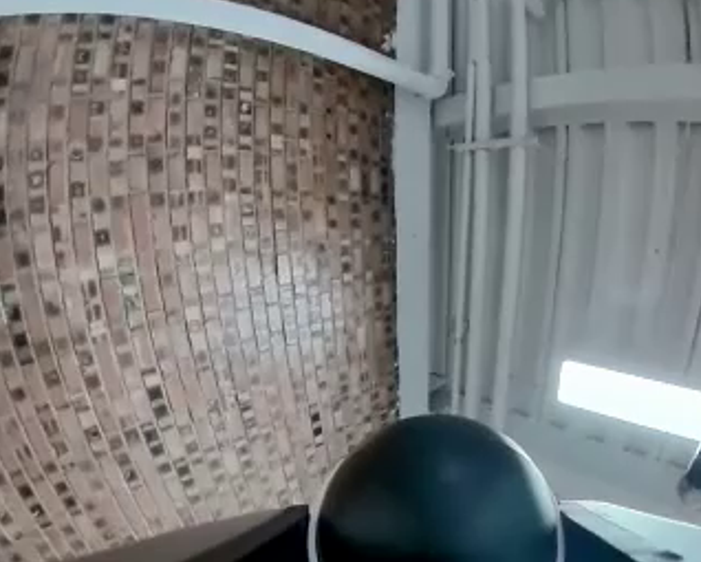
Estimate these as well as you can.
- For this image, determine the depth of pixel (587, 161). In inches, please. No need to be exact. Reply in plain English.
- From where the picture was taken, pixel (587, 161) is about 55 in away.
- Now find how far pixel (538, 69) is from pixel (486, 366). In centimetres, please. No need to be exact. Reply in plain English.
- In the real scene, pixel (486, 366) and pixel (538, 69) are separated by 176 cm, point to point.
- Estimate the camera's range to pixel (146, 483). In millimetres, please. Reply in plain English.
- The depth of pixel (146, 483) is 1030 mm.
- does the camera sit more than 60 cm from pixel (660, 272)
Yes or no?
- yes
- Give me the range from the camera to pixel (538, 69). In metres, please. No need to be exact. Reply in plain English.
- Pixel (538, 69) appears at a camera distance of 1.53 m.
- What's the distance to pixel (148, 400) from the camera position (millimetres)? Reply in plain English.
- The distance between the lens and pixel (148, 400) is 1057 mm.
